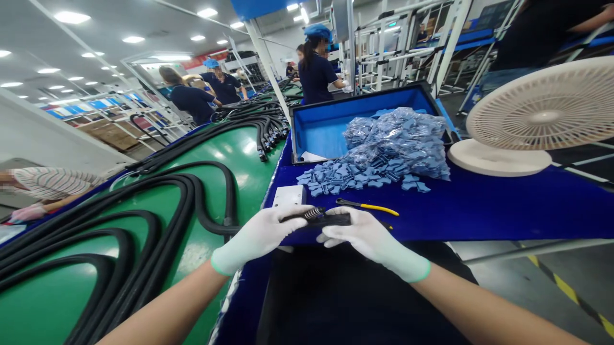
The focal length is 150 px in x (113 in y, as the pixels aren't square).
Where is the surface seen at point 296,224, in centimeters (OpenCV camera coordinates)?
(-2.7, 12.7, 27.8)

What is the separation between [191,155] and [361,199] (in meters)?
2.069

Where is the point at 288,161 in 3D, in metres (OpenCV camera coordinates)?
(-0.118, -0.073, 0.776)

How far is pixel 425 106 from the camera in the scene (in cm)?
64.1

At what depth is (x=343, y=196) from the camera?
0.466 meters

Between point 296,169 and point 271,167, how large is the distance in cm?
28.8

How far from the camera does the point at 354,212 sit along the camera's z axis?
281 millimetres

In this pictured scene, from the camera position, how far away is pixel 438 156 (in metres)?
0.408

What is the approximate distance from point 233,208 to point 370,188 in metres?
0.511

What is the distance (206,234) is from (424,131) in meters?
0.861

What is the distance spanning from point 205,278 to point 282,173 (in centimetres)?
46.2

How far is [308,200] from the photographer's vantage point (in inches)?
19.07

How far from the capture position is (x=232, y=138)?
2.400m

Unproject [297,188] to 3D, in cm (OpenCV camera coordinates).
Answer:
(-4.5, 6.9, 47.7)

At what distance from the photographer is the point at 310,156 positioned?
2.630 feet

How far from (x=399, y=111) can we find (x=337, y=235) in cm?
48.4

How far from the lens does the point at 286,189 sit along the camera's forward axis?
48.5 cm

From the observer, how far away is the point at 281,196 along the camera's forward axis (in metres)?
0.457
